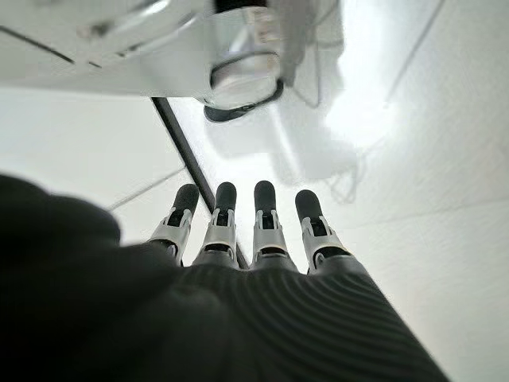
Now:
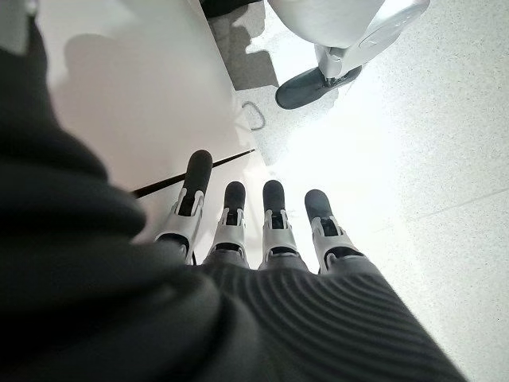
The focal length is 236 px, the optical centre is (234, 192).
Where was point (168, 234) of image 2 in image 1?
on the gripper
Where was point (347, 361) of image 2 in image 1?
on the gripper
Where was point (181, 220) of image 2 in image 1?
on the gripper
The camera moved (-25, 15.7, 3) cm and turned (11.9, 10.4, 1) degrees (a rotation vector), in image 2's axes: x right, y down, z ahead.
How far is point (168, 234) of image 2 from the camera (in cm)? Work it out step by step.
Match in image 1: it moves with the camera, so can't triangulate
Depth by eye: about 9.7 cm
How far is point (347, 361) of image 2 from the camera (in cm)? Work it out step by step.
Match in image 1: it moves with the camera, so can't triangulate
Depth by eye: about 4.9 cm
